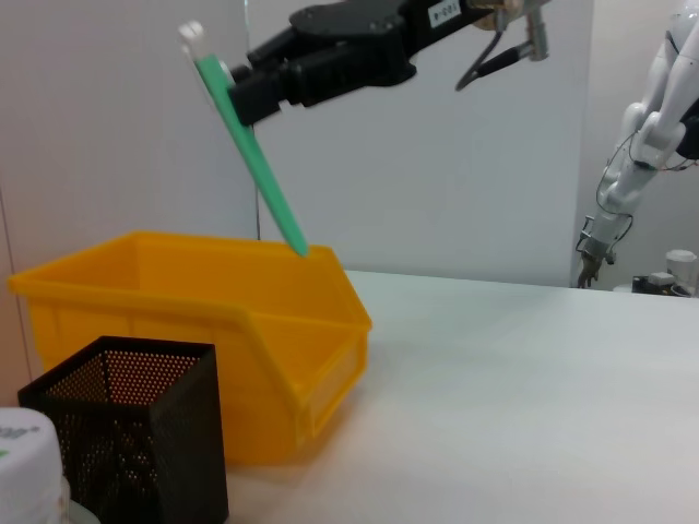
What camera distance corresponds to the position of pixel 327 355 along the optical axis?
528 mm

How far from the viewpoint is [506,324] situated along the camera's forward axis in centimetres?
68.0

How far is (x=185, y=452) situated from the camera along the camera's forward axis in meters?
0.339

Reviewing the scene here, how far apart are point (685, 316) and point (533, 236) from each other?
0.185 m

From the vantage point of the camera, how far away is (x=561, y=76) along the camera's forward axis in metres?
0.738

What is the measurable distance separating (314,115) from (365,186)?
109mm

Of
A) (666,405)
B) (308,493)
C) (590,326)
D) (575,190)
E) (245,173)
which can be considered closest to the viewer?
(308,493)

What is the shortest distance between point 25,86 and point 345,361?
1.058ft

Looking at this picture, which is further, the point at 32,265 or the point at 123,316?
the point at 32,265

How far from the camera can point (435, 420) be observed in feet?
1.653

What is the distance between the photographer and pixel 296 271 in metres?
0.525

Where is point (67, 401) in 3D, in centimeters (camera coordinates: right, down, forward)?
(-12.8, 6.4, 31.3)

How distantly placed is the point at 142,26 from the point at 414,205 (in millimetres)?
370

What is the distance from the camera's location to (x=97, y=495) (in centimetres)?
32.4

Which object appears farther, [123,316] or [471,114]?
[471,114]

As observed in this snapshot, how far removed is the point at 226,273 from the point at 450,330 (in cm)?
24.4

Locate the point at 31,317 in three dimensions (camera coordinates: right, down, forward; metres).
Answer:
(-0.216, 0.036, 0.466)

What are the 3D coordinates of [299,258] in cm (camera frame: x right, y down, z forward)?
(-3.3, -0.5, 52.1)

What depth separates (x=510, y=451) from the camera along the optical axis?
46.3 cm

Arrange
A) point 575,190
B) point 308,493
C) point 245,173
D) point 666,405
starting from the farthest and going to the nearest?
point 245,173 > point 575,190 > point 666,405 > point 308,493

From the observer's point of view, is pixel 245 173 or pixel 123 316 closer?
pixel 123 316

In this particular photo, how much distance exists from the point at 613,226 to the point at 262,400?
1680mm

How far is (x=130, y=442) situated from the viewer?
0.310 meters
